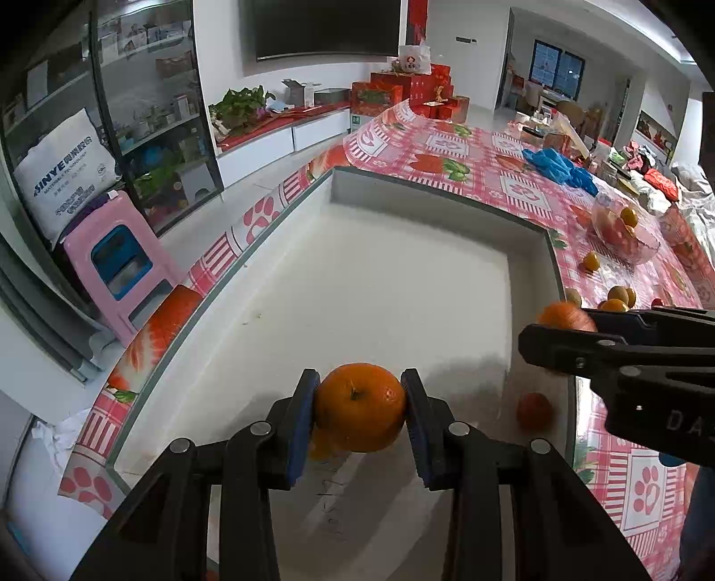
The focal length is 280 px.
**What's the z-distance of the spot at (177, 136) from the camera, in centimetres?**
89cm

**the depth at the spot at (293, 388), in centimetres?**
15cm

**Depth to the spot at (334, 507), please. Answer in centimetres.**
11cm

**Could you check which is nearer to the camera, the spot at (417, 334) or the spot at (166, 181)?**
the spot at (417, 334)

**Using depth, how far is the spot at (177, 136) from the spot at (166, 181), in centimetres?**
23cm

**Distance of the spot at (267, 391) relative to the spot at (365, 520), in centimetres?**
9cm

**Give me the depth of the spot at (365, 520). Answer in centimetres.**
10cm

**What's the z-distance of the spot at (267, 391) from the camera, in centimetres?**
14cm

